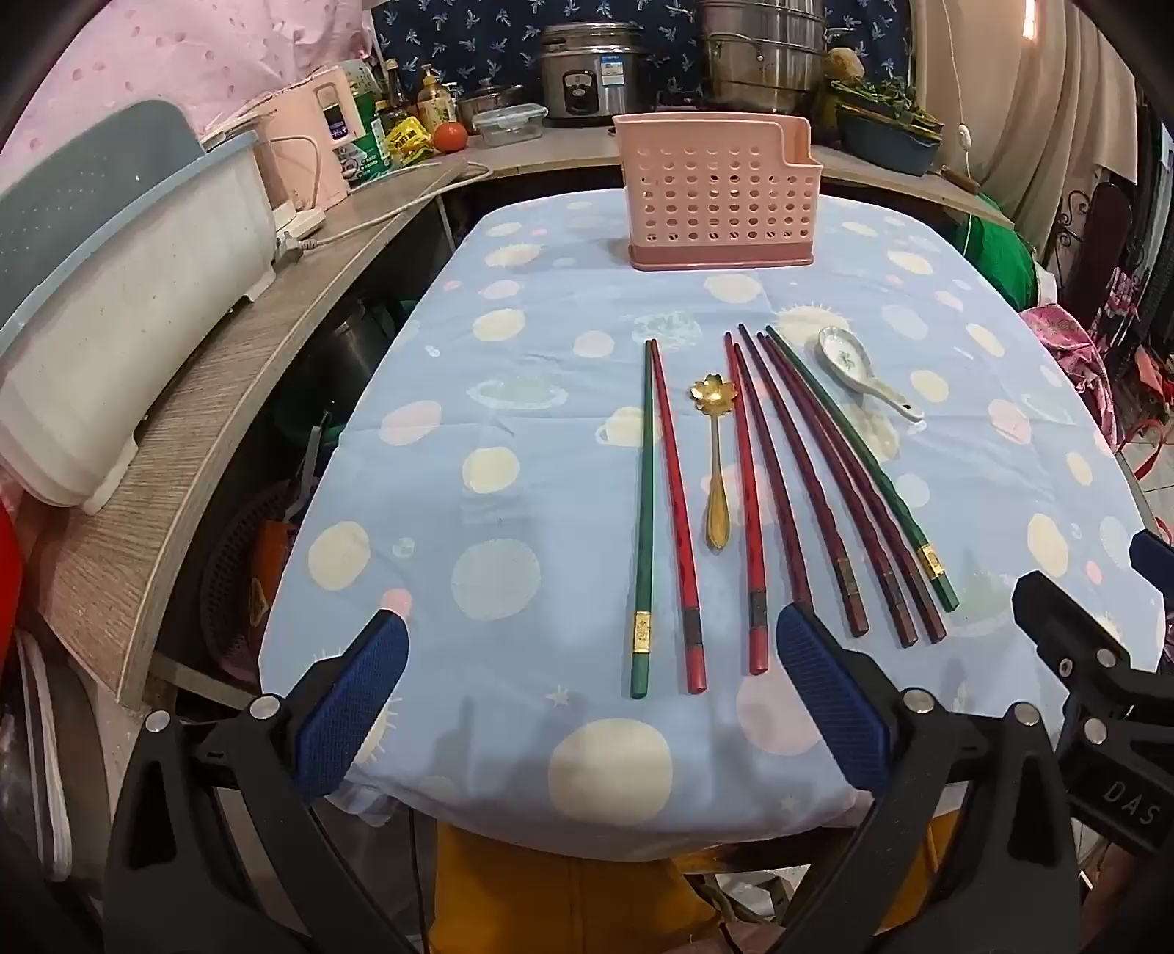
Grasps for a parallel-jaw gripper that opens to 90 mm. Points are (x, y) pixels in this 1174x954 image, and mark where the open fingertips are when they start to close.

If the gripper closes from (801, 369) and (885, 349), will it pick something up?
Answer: Yes

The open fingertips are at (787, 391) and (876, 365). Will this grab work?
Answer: No

